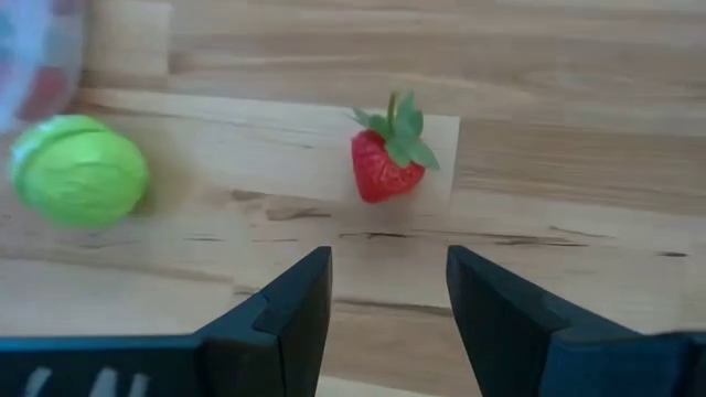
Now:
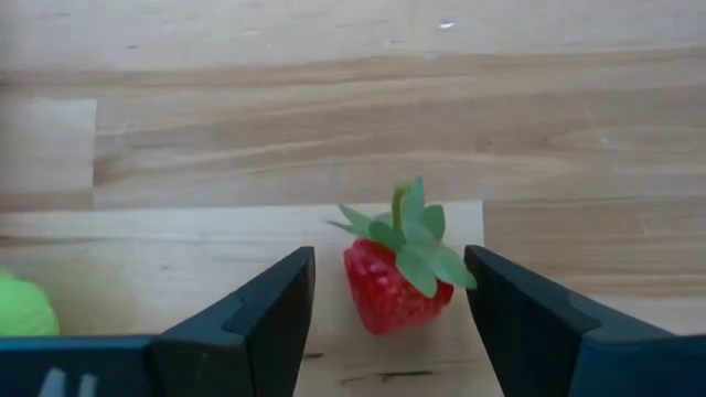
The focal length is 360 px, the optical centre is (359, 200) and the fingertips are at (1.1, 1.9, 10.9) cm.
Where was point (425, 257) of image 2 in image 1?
[406, 147]
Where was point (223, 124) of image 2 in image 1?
[266, 35]
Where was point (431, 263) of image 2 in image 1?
[410, 151]
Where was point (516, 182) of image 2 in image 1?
[488, 106]
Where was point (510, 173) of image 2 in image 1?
[484, 98]
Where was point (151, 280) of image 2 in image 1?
[208, 150]
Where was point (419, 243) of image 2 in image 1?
[404, 137]
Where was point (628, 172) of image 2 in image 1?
[574, 107]
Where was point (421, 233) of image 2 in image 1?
[407, 130]
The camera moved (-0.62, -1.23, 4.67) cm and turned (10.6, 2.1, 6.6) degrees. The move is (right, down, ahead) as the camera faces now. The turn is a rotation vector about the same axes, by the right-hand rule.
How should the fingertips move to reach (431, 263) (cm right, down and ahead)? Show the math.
In image 1: (410, 151)
Lens distortion: small
With the camera's turn undone = (410, 151) rotated by (-10.6, -2.1, -6.6) degrees = (394, 213)
Shift in y = 213 - 263 = -50 px
Pixels from centre = 213 - 200 = 13 px
Depth = (focal length × move down - pixels from centre × move ahead) / shift = (360 × (-1.23) - 13 × 4.67) / (-50) = (-442.8 - 60.71) / (-50) = -503.51 / (-50) = 10.1 cm
Right of the camera = (x - centre x) × depth / focal length = (431 - 359) × 10.1 / 360 = 2.0 cm
Down from the camera = (y - centre y) × depth / focal length = (263 - 200) × 10.1 / 360 = 1.8 cm
Offset = (right, down, depth) - fingertips = (2.0, 1.8, 10.1) - (1.1, 1.9, 10.9) = (0.9, -0.1, -0.8) cm
Would the fingertips close on that exact spot? yes
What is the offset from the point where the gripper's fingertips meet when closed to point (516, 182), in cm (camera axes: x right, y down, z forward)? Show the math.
In image 1: (488, 106)
Lens distortion: small
With the camera's turn undone = (488, 106) rotated by (-10.6, -2.1, -6.6) degrees = (462, 162)
Shift in x = 462 - 516 = -54 px
Pixels from centre = 462 - 359 = 103 px
Depth = (focal length × move right - pixels from centre × move ahead) / shift = (360 × (-0.62) - 103 × 4.67) / (-54) = (-223.2 - 481.01) / (-54) = -704.21 / (-54) = 13.0 cm
Right of the camera = (x - centre x) × depth / focal length = (516 - 359) × 13.0 / 360 = 5.7 cm
Down from the camera = (y - centre y) × depth / focal length = (182 - 200) × 13.0 / 360 = -0.7 cm
Offset = (right, down, depth) - fingertips = (5.7, -0.7, 13.0) - (1.1, 1.9, 10.9) = (4.6, -2.6, 2.1) cm
Would the fingertips close on that exact spot? no
